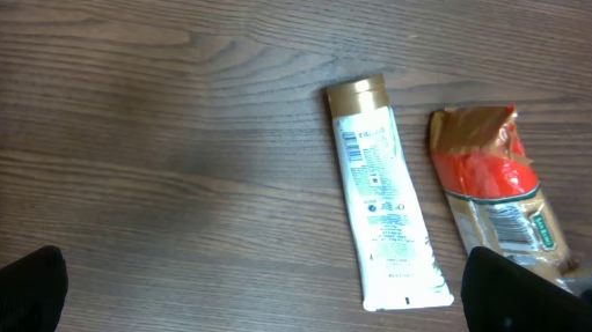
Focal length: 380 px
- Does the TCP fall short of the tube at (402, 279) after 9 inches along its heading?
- Nope.
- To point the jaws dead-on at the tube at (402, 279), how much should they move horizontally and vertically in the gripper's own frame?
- 4.8 inches right / 7.0 inches down.
